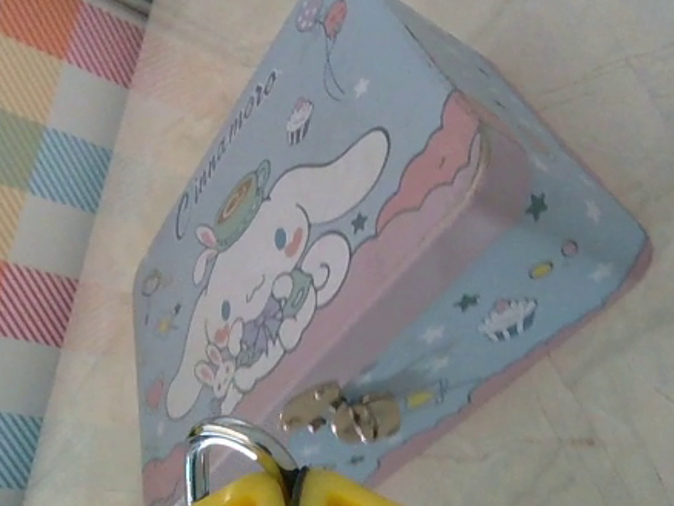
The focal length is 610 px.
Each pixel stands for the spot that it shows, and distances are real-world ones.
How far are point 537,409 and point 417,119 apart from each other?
0.324 feet

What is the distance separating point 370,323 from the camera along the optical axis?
0.490 ft

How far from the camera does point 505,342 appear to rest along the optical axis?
7.02 inches

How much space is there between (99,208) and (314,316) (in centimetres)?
60.0

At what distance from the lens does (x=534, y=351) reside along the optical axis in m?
0.187

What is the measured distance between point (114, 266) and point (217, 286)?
0.412 m

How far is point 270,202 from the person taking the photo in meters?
0.195

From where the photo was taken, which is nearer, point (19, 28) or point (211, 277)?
point (211, 277)

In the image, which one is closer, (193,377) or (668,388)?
(668,388)

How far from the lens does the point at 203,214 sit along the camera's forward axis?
0.776ft

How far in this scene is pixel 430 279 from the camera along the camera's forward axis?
14.5cm

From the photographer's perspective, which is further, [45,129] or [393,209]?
[45,129]

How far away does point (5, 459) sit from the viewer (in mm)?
671

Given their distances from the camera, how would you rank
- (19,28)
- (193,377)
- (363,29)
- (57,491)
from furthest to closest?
(19,28) > (57,491) > (193,377) > (363,29)

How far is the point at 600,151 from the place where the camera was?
19.7 cm

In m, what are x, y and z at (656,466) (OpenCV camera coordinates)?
(0.081, 0.054, 0.158)

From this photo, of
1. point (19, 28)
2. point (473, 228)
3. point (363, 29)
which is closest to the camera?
point (473, 228)

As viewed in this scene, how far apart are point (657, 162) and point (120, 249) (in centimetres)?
49.8

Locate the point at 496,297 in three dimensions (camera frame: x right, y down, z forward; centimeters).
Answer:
(4.1, 1.2, 15.9)

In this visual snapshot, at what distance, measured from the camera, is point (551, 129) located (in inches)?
8.37

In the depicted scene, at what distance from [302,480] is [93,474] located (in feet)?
1.516

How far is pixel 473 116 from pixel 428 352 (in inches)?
2.61

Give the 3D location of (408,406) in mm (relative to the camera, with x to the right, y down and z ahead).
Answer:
(22, 48, 189)
